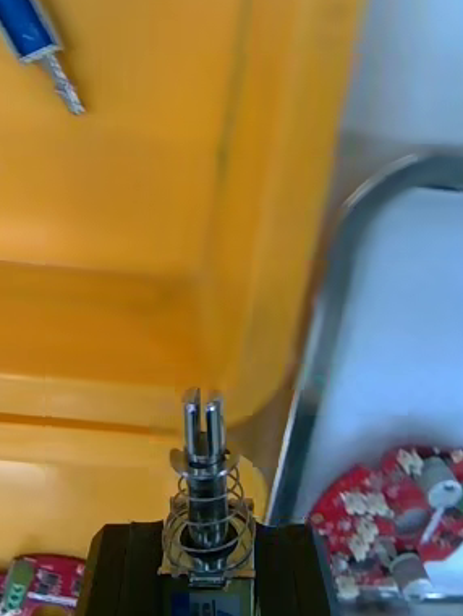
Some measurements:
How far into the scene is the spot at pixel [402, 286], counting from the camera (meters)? Approx. 0.258 m
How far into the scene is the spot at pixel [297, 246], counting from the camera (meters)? Approx. 0.176 m
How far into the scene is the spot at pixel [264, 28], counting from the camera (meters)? Approx. 0.188 m
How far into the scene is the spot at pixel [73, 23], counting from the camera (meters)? Approx. 0.201 m
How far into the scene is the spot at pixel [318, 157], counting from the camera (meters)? Approx. 0.165 m
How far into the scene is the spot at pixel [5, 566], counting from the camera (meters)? Approx. 0.319 m
